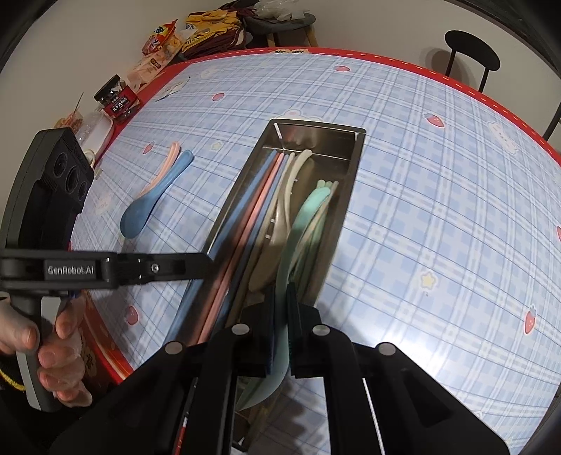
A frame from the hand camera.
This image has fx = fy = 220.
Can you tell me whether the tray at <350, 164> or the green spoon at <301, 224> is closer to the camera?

the green spoon

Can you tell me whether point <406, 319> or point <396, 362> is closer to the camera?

point <396, 362>

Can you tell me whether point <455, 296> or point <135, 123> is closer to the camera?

point <455, 296>

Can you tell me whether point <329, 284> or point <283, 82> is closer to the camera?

point <329, 284>

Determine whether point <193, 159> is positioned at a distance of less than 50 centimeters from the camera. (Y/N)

Y

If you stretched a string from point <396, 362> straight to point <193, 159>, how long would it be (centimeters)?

approx. 30.6 centimeters

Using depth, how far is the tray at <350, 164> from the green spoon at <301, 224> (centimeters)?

approx. 7.0 centimeters

